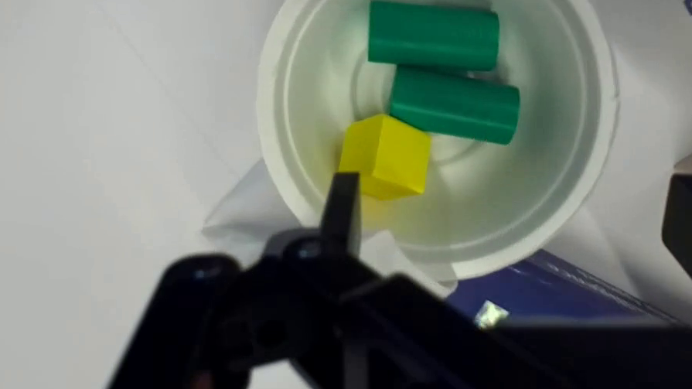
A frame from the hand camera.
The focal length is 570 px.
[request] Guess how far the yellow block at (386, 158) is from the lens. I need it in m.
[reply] About 0.256 m.
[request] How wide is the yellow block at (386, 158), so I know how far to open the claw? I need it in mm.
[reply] About 43 mm.
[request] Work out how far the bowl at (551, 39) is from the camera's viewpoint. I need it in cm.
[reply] About 26.6 cm.
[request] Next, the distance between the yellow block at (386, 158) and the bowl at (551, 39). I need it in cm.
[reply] About 9.5 cm.
